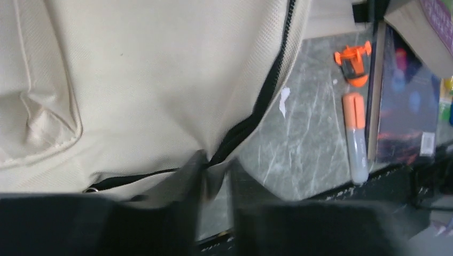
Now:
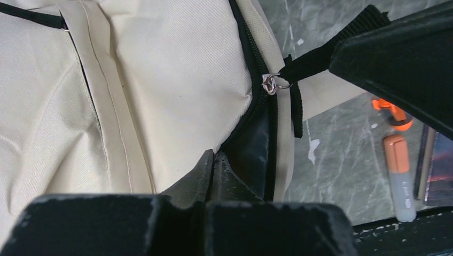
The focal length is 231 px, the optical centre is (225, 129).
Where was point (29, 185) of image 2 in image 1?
out of view
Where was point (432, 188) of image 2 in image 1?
[381, 145]
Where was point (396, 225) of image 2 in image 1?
[352, 189]
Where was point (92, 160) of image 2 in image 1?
out of view
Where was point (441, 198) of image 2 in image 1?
[388, 155]
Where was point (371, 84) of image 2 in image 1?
moved
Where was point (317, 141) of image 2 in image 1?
[288, 90]
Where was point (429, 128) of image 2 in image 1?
[373, 89]
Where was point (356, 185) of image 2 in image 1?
[321, 145]
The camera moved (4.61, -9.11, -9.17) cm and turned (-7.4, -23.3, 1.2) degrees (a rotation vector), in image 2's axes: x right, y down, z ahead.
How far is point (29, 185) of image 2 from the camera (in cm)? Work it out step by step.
Match in image 1: out of view, so can't triangulate
Depth by eye ≈ 21.3 cm
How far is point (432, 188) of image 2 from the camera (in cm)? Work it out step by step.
Match in image 1: (381, 145)
Lens distortion: small
With the camera's turn undone = (381, 145) rotated by (7.4, 23.3, -1.2) degrees = (585, 109)
Parallax in x = 585 - 432 = 153 px
Pixels from centre = 585 - 225 = 360 px
Depth = (focal length × move right - pixels from centre × move ahead) / parallax = (231 × 4.61 - 360 × (-9.17)) / 153 = (1064.91 - (-3301.2)) / 153 = 4366.11 / 153 = 28.5 cm
